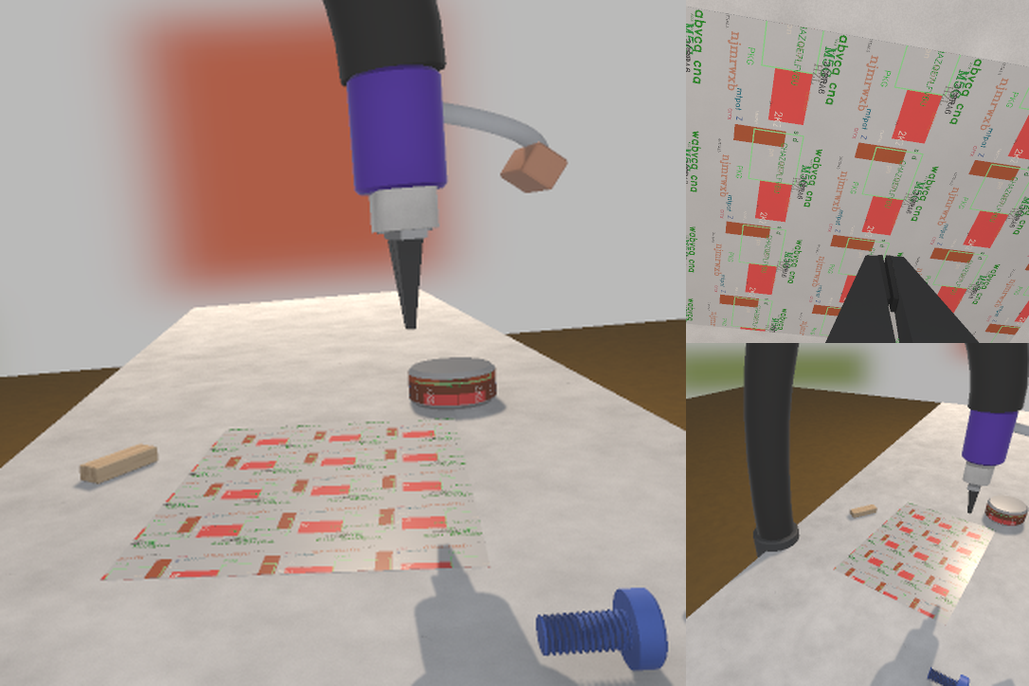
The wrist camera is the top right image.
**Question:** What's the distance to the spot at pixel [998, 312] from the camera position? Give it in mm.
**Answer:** 310

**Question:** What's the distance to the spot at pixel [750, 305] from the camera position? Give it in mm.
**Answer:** 285

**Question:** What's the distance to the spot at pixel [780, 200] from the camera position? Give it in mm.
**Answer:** 241

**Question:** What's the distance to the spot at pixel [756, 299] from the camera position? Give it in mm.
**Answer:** 282

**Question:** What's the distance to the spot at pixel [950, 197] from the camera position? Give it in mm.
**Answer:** 251

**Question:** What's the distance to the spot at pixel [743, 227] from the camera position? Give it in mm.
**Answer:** 249

